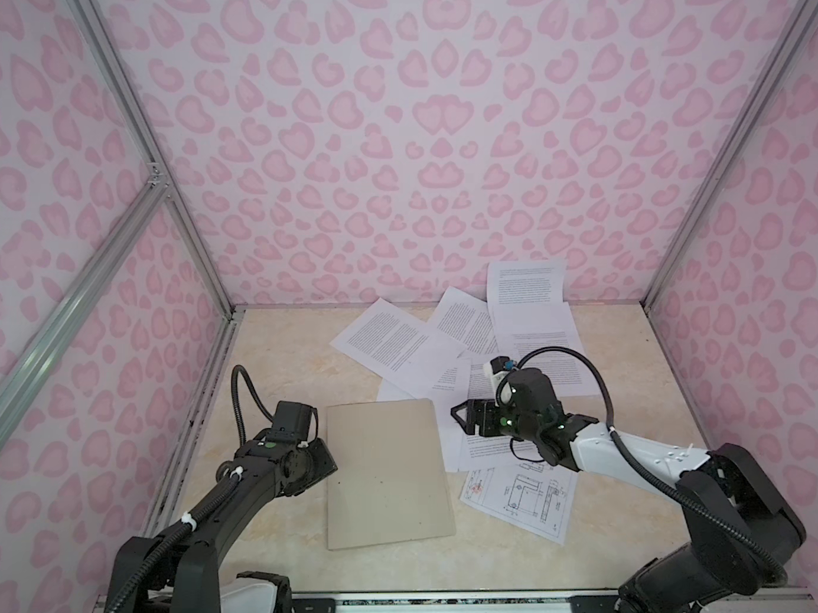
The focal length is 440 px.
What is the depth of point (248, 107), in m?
0.868
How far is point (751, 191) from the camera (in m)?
0.896
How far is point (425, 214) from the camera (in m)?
1.061
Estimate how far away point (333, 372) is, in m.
1.099
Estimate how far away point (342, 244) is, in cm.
111.6
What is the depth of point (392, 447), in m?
0.948
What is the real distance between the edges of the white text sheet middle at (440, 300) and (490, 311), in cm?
14.0
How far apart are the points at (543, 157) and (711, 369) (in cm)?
62.4
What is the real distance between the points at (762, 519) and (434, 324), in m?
0.821
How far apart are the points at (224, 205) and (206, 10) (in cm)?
38.0
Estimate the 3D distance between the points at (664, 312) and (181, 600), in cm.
124.4
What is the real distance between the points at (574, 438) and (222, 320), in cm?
102.2
